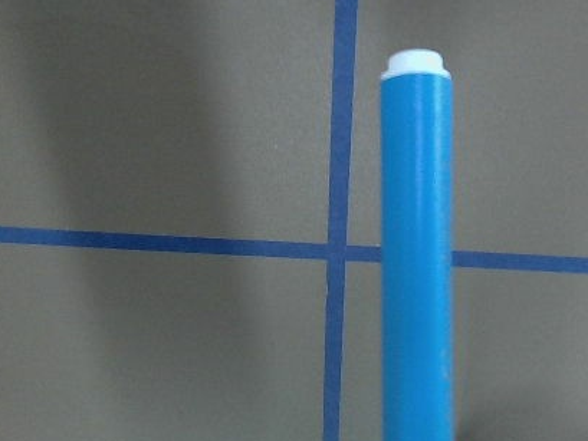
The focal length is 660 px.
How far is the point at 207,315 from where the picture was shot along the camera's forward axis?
0.38 m

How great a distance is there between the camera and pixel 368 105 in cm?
31.1

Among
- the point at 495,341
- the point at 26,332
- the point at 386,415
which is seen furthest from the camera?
the point at 26,332

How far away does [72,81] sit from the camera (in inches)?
12.77

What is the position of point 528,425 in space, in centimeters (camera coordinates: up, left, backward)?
(-12.6, -14.3, -39.3)

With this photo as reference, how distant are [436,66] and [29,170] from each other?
0.28m

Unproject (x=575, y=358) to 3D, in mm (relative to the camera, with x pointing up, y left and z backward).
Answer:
(-79, -161, -365)

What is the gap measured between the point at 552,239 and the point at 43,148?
0.26 metres

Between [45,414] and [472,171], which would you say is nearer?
[472,171]

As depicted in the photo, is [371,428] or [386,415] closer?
[386,415]

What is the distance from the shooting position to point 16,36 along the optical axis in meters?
0.32

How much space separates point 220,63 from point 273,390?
7.75 inches

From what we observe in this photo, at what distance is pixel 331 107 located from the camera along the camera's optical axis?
0.31 meters

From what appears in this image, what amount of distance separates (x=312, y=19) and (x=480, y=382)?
22.7cm

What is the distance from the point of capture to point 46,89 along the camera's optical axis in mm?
328

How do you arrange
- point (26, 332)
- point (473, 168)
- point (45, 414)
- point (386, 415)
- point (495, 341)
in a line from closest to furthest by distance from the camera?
point (386, 415), point (473, 168), point (495, 341), point (26, 332), point (45, 414)

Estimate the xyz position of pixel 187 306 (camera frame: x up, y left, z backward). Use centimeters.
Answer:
(-4.8, 5.9, -37.9)

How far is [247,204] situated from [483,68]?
0.441 ft

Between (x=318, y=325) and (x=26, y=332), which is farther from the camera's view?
(x=26, y=332)

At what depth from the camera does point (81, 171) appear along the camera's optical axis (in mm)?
347

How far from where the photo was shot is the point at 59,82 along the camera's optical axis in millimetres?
326

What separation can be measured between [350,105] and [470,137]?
0.06 metres

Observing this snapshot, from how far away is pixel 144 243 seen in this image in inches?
14.25
